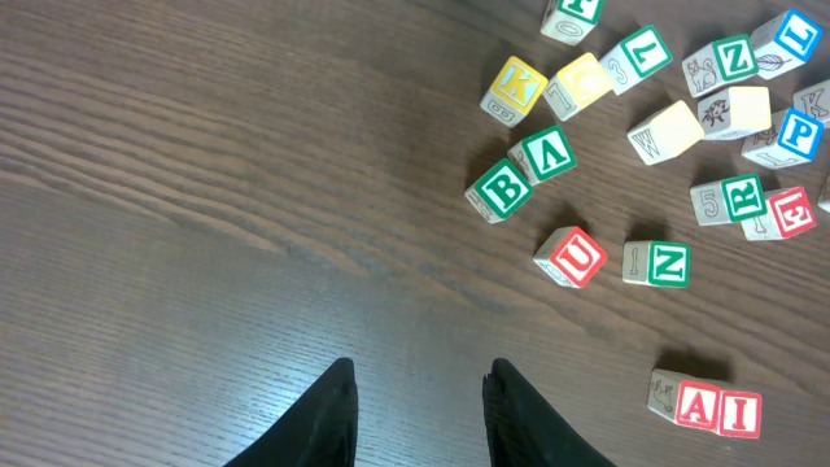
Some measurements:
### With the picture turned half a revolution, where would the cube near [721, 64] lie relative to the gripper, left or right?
Left

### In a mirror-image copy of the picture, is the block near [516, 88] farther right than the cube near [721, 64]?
Yes

